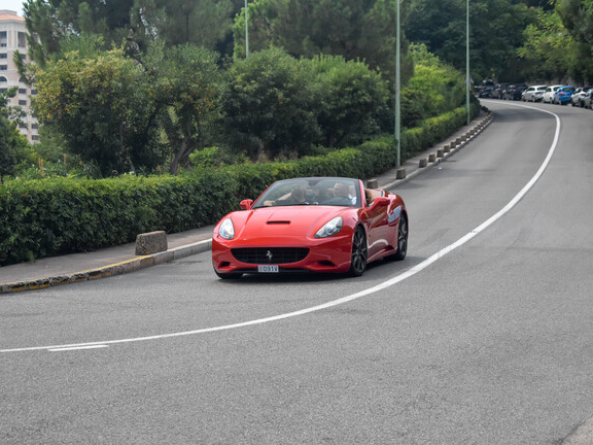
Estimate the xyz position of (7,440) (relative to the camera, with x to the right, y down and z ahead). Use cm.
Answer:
(-165, 125, 521)

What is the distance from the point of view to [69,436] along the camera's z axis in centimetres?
527

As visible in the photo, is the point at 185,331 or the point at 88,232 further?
the point at 88,232

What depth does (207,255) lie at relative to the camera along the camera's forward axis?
1632 cm

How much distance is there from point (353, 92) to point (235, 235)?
25.7 meters

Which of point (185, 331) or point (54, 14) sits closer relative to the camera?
point (185, 331)

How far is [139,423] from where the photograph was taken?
5489 millimetres

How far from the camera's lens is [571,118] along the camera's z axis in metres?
65.9

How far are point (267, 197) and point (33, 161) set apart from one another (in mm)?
35009

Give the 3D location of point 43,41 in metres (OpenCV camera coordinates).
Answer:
(-11.88, -8.49, 42.75)

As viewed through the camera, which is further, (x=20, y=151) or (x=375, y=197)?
(x=20, y=151)

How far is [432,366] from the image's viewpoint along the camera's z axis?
6.98 metres

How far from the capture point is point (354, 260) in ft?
40.6

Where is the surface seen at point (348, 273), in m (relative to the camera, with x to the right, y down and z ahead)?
(0.72, 0.70, 12.57)

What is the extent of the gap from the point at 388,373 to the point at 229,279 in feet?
20.3

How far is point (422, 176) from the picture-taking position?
125ft

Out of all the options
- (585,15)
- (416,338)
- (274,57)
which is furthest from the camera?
(585,15)

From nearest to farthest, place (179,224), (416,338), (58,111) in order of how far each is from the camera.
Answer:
1. (416,338)
2. (179,224)
3. (58,111)

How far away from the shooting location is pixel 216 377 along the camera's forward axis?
6.66m

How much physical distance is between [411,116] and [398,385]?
157ft

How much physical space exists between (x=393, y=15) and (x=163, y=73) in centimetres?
2396

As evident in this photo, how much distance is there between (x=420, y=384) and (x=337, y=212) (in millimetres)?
6258

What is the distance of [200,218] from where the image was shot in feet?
65.6
